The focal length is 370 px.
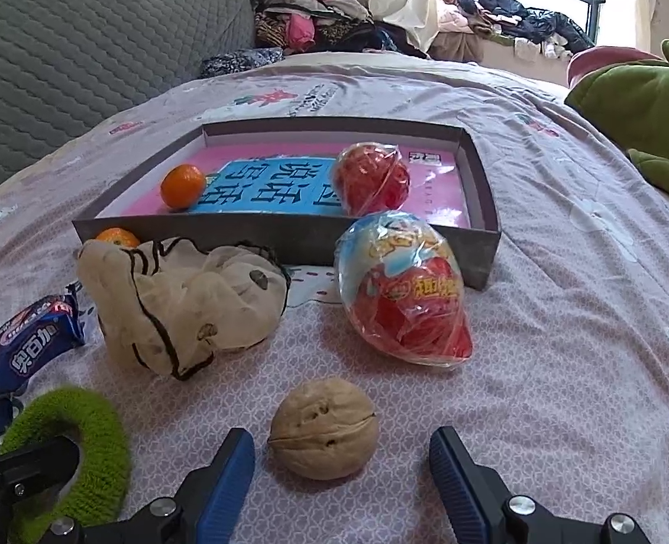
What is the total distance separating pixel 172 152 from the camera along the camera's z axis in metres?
0.35

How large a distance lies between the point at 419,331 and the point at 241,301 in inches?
2.49

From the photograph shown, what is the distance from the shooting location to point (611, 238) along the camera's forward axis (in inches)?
8.65

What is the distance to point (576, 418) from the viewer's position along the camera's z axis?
116mm

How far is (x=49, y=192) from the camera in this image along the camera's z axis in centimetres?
36.6

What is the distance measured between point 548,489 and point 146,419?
0.15 metres

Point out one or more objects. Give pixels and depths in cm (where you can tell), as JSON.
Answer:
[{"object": "walnut", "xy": [324, 427], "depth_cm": 9.6}, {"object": "large wrapped egg toy", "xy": [404, 297], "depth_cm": 12.6}, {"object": "grey quilted cushion", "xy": [22, 75]}]

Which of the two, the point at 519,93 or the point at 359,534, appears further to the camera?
the point at 519,93

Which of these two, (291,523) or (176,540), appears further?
(291,523)

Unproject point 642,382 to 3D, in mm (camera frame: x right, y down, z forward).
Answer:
(154, 46, 126)

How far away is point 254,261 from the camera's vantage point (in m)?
0.16

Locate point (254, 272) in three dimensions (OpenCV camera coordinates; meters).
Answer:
(-0.031, -0.001, 0.140)

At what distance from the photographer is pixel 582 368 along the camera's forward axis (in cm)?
13.7

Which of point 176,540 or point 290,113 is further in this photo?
point 290,113

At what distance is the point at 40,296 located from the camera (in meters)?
0.20

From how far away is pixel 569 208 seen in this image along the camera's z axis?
26.7 centimetres

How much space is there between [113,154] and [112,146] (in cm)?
5.4

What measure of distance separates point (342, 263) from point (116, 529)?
0.12 meters
